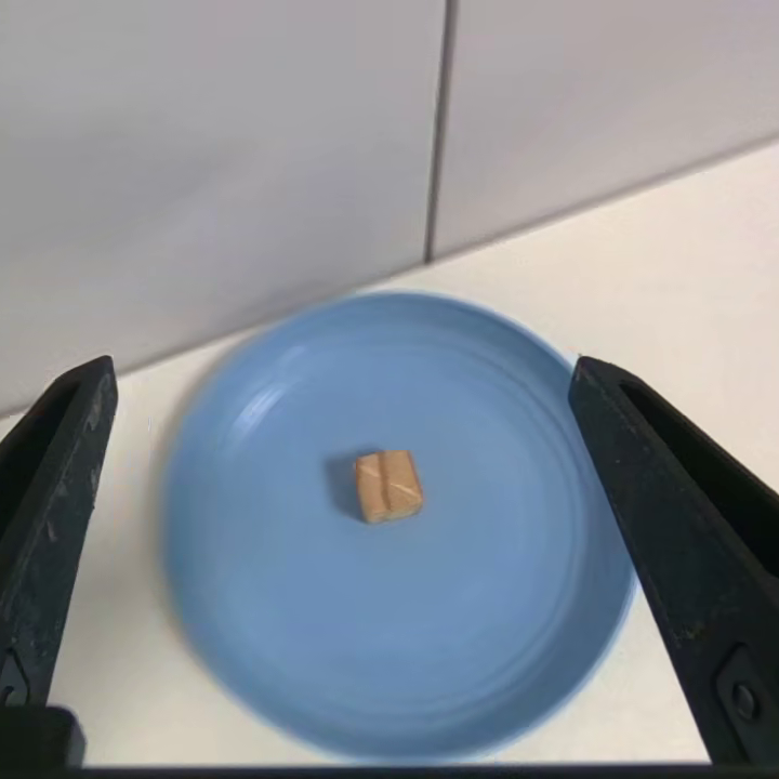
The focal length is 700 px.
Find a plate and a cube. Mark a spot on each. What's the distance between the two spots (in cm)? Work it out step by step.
Plate: pixel (287, 637), depth: about 30.8 cm
Cube: pixel (387, 487), depth: about 31.1 cm
Offset across the image: about 8.0 cm
Depth offset = 31.1 - 30.8 = 0.3 cm
Distance = sqrt(offset across the image^2 + depth offset^2) = sqrt(8.0^2 + 0.3^2) = 8.0 cm
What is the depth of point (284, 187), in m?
0.281
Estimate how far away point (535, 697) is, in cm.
27.9
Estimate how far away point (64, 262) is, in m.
0.280
